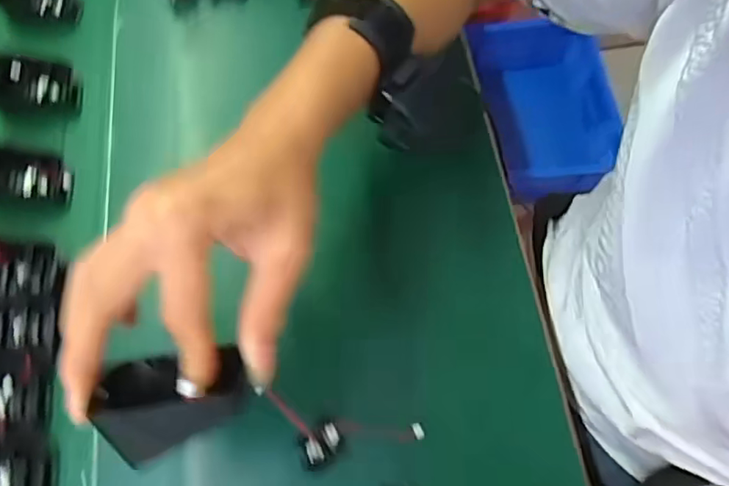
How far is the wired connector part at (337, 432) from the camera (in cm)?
32.8
